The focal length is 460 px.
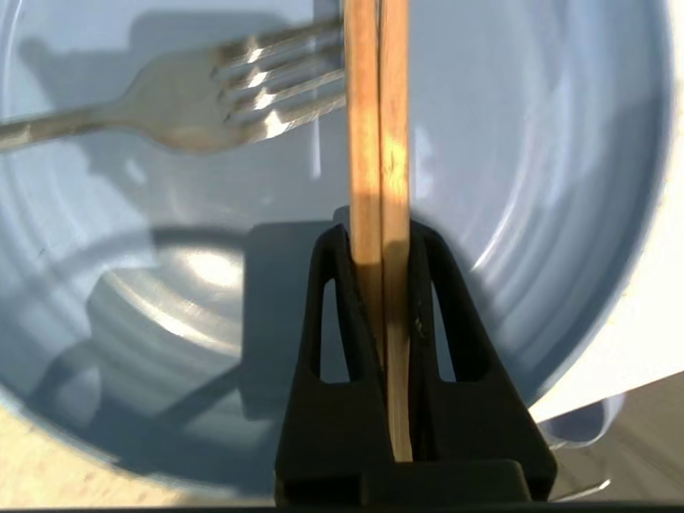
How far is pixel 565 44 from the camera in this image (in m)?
0.137

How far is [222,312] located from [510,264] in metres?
0.096

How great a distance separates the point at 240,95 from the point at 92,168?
50 millimetres

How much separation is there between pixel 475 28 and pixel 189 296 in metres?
0.122

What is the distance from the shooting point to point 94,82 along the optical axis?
13.6cm

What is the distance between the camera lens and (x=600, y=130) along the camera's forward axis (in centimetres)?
13.8

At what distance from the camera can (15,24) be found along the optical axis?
12.6cm

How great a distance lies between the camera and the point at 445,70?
142mm

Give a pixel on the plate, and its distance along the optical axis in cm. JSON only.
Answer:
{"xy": [529, 179], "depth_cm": 14.8}

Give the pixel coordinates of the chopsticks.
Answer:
(377,143)

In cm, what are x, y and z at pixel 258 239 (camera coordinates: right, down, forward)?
(-2.7, -0.6, 14.8)

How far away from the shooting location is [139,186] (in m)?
0.142

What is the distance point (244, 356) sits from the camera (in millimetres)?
154

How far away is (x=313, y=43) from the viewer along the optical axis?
0.135 m

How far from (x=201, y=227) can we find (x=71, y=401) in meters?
0.061

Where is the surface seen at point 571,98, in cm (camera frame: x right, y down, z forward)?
(7.0, -4.8, 14.0)
